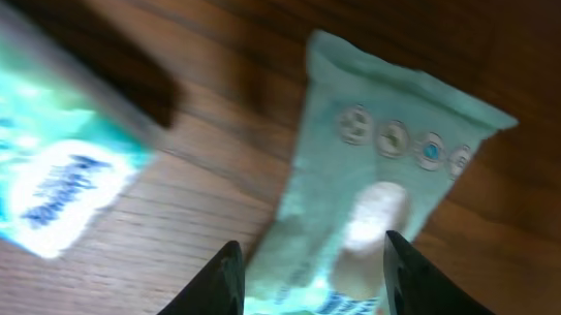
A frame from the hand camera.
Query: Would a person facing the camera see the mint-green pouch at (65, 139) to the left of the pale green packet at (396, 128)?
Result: No
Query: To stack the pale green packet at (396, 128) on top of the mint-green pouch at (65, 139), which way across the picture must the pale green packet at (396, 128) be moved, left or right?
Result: Left
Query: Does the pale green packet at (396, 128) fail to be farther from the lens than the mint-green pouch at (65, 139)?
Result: No
